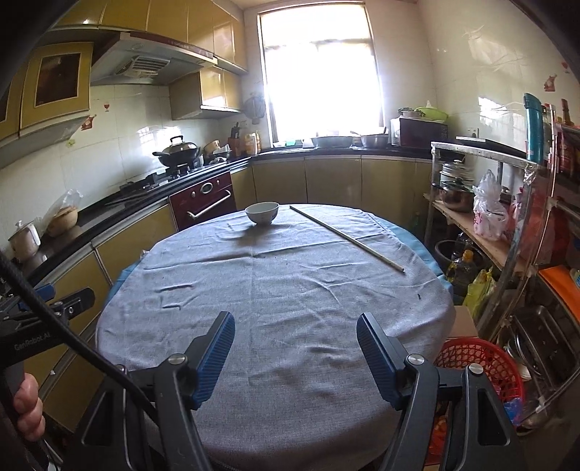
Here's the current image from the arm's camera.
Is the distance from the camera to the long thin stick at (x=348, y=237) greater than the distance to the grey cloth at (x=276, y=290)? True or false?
True.
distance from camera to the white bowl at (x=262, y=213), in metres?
0.697 metres.
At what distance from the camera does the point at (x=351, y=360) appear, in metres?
0.278 metres.
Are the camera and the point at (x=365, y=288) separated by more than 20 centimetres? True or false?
True.
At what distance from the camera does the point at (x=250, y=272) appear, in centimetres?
49.9 centimetres.
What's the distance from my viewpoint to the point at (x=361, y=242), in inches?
22.5 inches.
